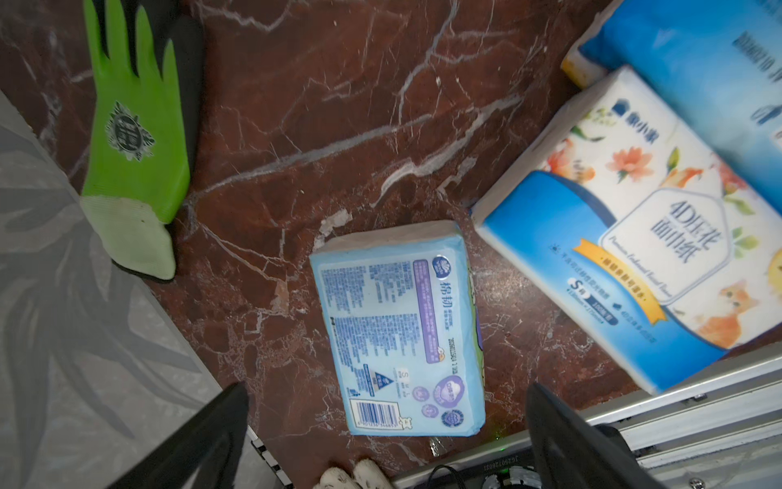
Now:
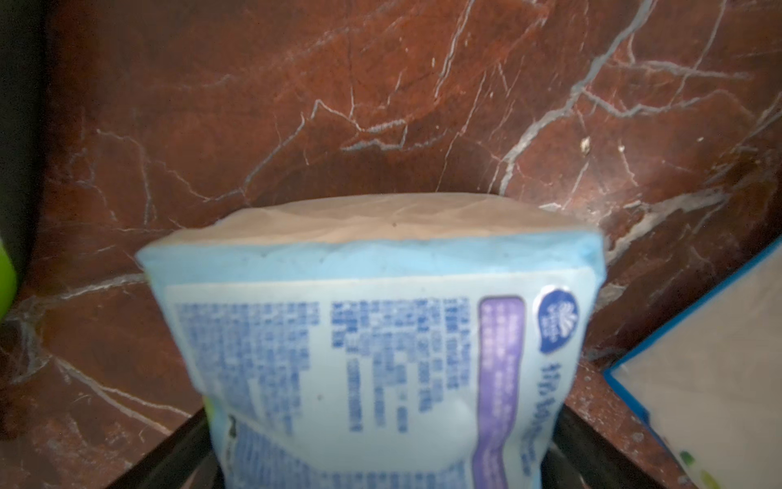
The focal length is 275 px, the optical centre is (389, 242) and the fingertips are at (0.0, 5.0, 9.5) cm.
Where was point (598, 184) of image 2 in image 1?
[449, 101]
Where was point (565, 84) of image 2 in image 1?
[422, 52]
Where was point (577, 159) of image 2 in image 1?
[435, 89]
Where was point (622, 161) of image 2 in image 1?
[459, 87]
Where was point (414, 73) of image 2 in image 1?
[351, 58]
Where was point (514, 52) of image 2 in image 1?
[395, 40]
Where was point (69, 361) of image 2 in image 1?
[207, 225]
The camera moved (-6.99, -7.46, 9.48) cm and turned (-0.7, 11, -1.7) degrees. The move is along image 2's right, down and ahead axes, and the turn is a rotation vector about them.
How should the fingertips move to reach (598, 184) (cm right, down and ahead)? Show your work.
Same point in image 1: (449, 101)
Lens distortion: small
With the camera's turn undone = (449, 101) rotated by (0.7, -11, 1.7) degrees = (400, 101)
Disparity in x = 400 − 598 = -198 px
Pixels from centre = 400 − 389 = 11 px
Depth = (focal length × move right − pixels from centre × move ahead) / disparity = (275 × (-6.99) − 11 × 9.48) / (-198) = (-1922.25 − 104.28) / (-198) = -2026.53 / (-198) = 10.2 cm
Right of the camera ≈ 7.8 cm
Down from the camera ≈ -2.0 cm
Offset = (right, down, depth) − fingertips = (7.8, -2.0, 10.2) − (0.0, 5.0, 9.5) = (7.8, -7.0, 0.7) cm
Between the fingers? no
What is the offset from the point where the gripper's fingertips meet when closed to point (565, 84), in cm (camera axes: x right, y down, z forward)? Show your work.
Same point in image 1: (422, 52)
Lens distortion: small
With the camera's turn undone = (422, 52) rotated by (0.7, -11, 1.7) degrees = (375, 49)
Disparity in x = 375 − 565 = -190 px
Pixels from centre = 375 − 389 = -14 px
Depth = (focal length × move right − pixels from centre × move ahead) / disparity = (275 × (-6.99) − (-14) × 9.48) / (-190) = (-1922.25 − (-132.72)) / (-190) = -1789.53 / (-190) = 9.4 cm
Right of the camera ≈ 6.1 cm
Down from the camera ≈ -5.1 cm
Offset = (right, down, depth) − fingertips = (6.1, -5.1, 9.4) − (0.0, 5.0, 9.5) = (6.1, -10.1, -0.1) cm
Between the fingers? no
